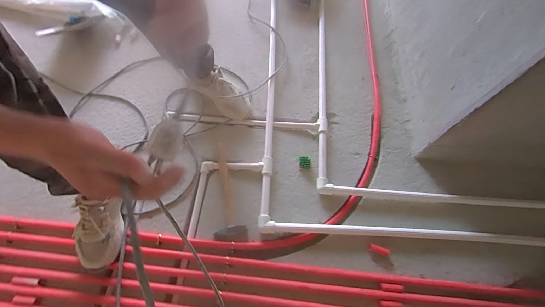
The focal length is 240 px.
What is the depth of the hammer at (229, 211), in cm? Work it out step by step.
Edges: (222, 144), (222, 241)
Real size across the view ≈ 31.0 cm
Size in the image = 241 - 144 = 97 px
Distance = focal length × real size / size in the image = 240 × 31.0 / 97 = 76.7 cm
